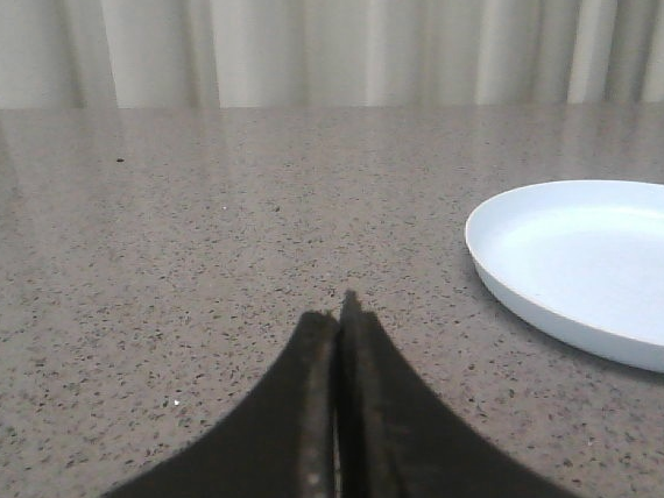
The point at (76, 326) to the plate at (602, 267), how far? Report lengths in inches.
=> 10.7 inches
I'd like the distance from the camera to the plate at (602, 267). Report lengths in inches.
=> 12.2 inches
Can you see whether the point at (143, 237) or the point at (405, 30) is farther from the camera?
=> The point at (405, 30)
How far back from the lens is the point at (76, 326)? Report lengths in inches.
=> 11.0 inches
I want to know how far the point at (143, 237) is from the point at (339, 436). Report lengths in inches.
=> 11.5 inches
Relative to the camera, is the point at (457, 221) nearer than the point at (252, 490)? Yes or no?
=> No
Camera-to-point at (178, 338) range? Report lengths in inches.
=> 10.5 inches
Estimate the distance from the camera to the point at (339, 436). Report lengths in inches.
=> 4.0 inches
